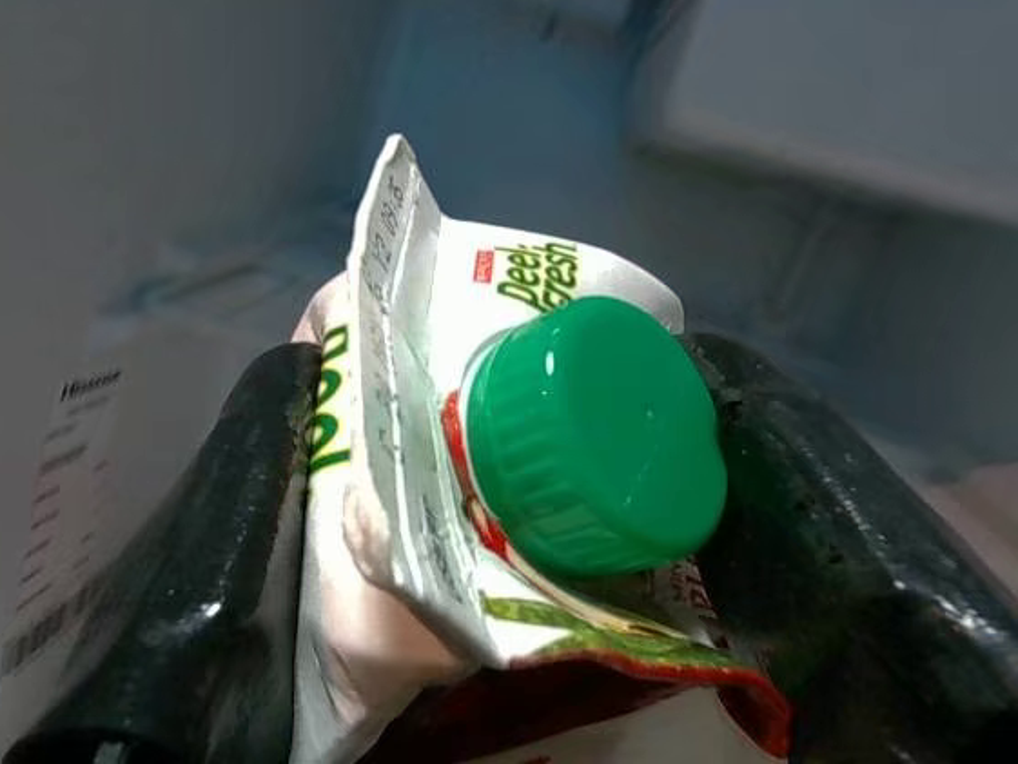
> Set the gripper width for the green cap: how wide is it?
1.0 inches
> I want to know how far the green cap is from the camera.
2.7 inches
